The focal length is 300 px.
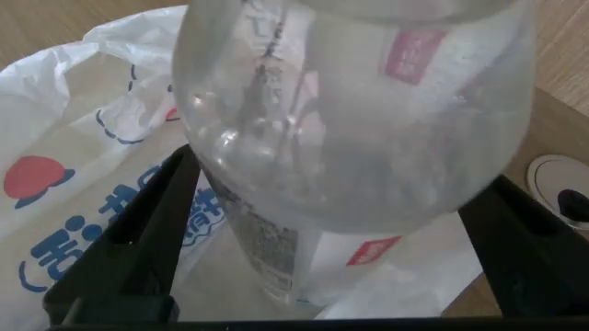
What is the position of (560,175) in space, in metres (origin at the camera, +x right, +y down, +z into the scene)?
(0.201, 0.009, 0.219)

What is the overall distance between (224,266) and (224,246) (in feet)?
0.037

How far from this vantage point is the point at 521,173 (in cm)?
22.4

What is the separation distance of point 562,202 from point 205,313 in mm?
250

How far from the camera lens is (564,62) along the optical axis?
22.6cm

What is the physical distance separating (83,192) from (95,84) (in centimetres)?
6.0

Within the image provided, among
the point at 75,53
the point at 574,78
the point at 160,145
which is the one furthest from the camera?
the point at 574,78

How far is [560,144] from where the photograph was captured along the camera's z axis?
0.234 meters

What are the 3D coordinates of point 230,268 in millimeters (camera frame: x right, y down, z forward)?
(-35, 61, 172)

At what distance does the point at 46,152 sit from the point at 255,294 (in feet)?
0.448

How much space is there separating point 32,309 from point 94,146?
0.084 m

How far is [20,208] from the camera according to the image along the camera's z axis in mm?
148

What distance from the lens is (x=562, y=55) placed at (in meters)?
0.224

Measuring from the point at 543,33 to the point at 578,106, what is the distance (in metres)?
0.067

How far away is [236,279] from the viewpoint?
0.169 metres

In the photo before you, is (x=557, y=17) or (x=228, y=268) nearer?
(x=228, y=268)

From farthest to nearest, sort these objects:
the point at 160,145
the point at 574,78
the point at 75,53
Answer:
the point at 574,78 > the point at 160,145 > the point at 75,53

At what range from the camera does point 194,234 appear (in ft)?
0.589

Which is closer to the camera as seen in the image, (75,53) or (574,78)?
(75,53)

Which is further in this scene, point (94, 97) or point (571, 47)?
point (571, 47)

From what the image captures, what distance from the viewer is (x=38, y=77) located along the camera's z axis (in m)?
0.153

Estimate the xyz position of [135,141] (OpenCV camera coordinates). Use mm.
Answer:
(-92, -13, 177)

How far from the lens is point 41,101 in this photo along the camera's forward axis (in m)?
0.156
